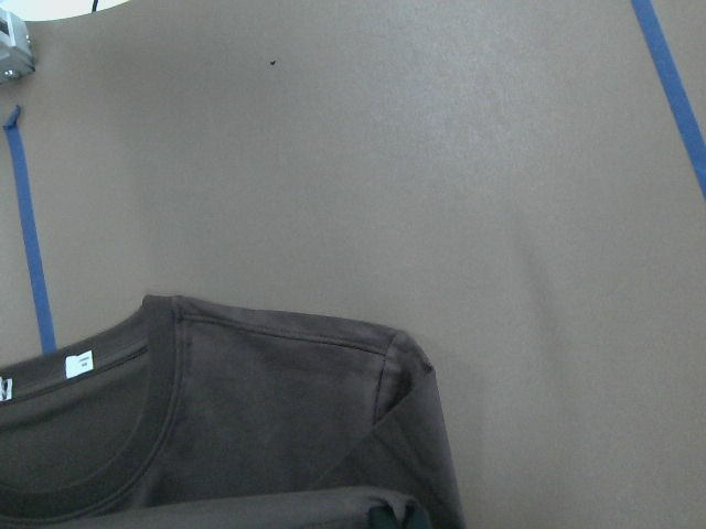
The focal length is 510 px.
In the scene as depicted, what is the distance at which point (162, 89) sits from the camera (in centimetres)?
33.4

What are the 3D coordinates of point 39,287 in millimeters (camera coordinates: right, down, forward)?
(-205, 16, 330)

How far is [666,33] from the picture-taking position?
0.288 meters

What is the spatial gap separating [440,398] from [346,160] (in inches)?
5.88

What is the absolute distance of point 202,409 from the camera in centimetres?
30.1

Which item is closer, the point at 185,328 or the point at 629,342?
the point at 629,342

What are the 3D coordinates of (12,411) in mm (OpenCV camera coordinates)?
(-216, 94, 321)

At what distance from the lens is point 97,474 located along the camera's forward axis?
0.306 metres

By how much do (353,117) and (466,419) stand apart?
0.188m

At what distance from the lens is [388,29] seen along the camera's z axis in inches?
12.40

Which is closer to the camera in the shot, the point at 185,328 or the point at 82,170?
the point at 185,328

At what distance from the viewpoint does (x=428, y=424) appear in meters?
0.278

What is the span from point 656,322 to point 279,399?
210 mm

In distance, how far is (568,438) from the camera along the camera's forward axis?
0.886ft

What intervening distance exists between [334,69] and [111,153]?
6.12 inches

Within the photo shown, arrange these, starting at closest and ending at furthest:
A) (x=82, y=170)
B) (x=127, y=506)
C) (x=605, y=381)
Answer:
(x=605, y=381) < (x=127, y=506) < (x=82, y=170)

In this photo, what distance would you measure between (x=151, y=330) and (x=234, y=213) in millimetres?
88

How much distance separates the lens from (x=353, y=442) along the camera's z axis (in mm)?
284

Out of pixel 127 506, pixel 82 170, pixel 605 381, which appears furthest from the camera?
pixel 82 170

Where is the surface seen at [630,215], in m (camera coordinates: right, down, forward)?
(0.151, -0.026, 0.279)

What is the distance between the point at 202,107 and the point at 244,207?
74mm

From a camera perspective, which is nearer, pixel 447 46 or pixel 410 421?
pixel 410 421

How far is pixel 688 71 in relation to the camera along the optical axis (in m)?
0.283
